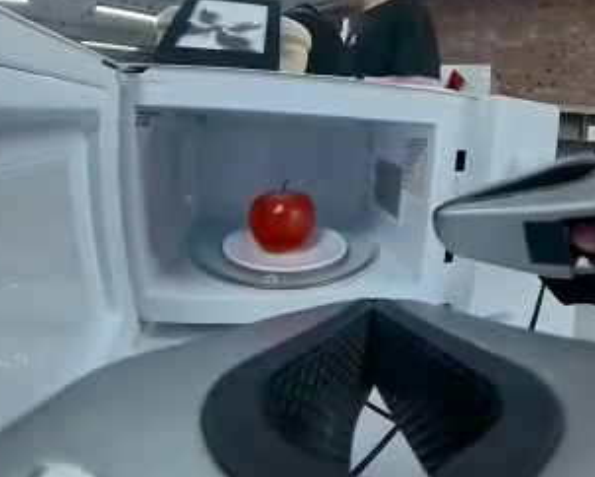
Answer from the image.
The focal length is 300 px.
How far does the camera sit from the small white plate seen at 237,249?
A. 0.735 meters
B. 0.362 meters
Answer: B
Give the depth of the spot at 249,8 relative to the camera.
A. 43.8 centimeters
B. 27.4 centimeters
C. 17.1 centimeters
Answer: B
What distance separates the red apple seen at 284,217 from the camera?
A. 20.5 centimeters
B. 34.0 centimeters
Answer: B
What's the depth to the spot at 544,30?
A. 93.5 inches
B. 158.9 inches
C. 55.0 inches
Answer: C
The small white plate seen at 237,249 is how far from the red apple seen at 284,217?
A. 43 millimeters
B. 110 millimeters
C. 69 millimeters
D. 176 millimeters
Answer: C
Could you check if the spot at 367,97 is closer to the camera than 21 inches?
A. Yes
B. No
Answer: A
